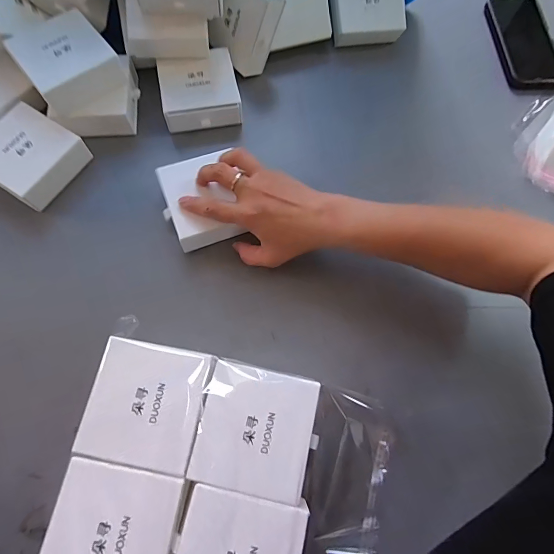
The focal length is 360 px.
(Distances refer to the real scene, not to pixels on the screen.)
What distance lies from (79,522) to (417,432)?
0.306 meters

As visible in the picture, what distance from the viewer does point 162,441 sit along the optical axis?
28.6 centimetres

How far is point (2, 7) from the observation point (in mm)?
395

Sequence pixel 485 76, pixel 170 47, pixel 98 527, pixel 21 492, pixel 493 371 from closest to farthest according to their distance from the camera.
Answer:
pixel 98 527
pixel 21 492
pixel 493 371
pixel 170 47
pixel 485 76

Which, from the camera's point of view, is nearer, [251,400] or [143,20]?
[251,400]

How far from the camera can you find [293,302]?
1.301 ft

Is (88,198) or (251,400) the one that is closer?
(251,400)

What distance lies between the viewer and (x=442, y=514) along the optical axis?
334 millimetres

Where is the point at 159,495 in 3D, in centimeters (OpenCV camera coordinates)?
(-8.9, 16.4, 27.4)

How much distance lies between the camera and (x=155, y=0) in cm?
38.8

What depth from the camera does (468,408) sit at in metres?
0.369

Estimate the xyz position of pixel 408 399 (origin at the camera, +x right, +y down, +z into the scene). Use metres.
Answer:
(0.136, 0.128, 0.382)

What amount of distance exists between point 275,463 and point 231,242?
22.8 centimetres

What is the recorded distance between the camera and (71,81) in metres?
0.396

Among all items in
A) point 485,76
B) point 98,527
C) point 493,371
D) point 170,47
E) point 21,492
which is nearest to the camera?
point 98,527

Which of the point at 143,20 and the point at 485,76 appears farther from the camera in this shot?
the point at 485,76

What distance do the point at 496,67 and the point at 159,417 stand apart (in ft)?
2.075

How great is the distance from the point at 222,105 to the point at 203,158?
0.258 ft

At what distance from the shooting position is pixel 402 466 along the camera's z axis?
35.7 centimetres

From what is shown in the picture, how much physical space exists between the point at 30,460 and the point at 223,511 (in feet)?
0.671

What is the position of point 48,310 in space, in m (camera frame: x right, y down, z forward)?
(-0.252, 0.036, 0.394)

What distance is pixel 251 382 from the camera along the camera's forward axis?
0.303 m

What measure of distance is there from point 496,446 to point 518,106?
17.27 inches
